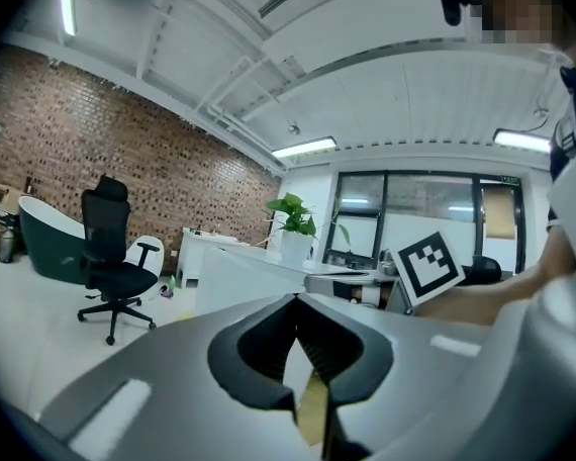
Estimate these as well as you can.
nearer of pixel x=270, y=216 and pixel x=385, y=301	pixel x=385, y=301
pixel x=302, y=263 z-depth (meters)	0.44
line length pixel x=325, y=108 to pixel x=185, y=97 (meters)	2.28
d(pixel x=310, y=197, pixel x=270, y=216) (meters)	1.08
pixel x=325, y=108/pixel x=310, y=197 closer to camera	pixel x=325, y=108
